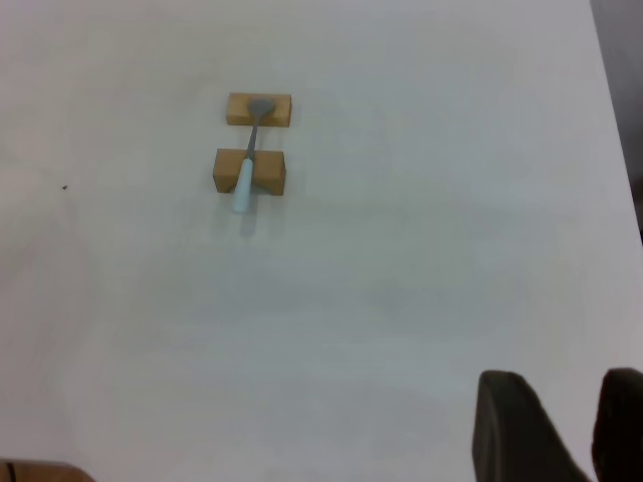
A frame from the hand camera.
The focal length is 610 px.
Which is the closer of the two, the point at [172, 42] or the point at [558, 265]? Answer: The point at [558, 265]
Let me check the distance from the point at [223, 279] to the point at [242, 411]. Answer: Approx. 4.5 inches
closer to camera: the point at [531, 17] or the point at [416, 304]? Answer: The point at [416, 304]
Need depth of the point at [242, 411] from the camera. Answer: Approx. 18.2 inches
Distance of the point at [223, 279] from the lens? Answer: Approx. 20.3 inches
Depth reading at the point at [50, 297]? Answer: Approx. 20.1 inches
